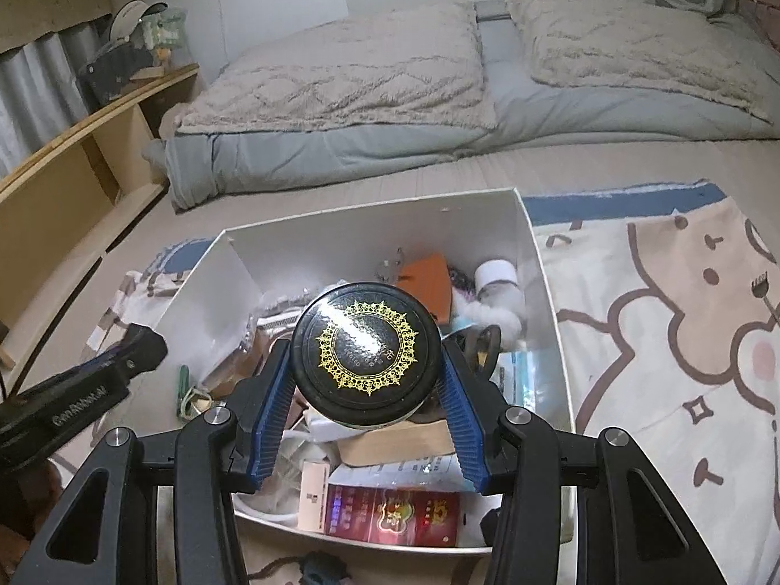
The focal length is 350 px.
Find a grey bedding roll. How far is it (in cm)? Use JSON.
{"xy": [317, 152], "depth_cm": 64.3}
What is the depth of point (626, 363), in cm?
22.4
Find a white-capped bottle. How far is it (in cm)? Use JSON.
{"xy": [498, 284], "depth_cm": 28.8}
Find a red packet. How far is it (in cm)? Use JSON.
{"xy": [393, 519], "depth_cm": 17.6}
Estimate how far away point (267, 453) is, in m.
0.073
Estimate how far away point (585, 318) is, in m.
0.270
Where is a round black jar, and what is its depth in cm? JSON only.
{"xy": [366, 358], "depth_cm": 10.1}
